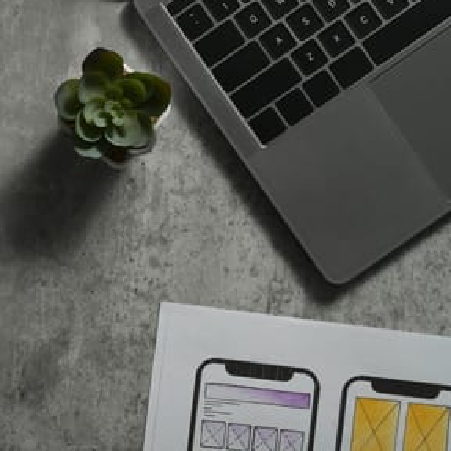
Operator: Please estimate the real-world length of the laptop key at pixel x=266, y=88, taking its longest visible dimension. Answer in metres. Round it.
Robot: 0.04 metres.
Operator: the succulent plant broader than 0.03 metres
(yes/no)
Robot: Yes.
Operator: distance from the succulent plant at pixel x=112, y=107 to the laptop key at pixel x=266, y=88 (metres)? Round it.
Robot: 0.10 metres.
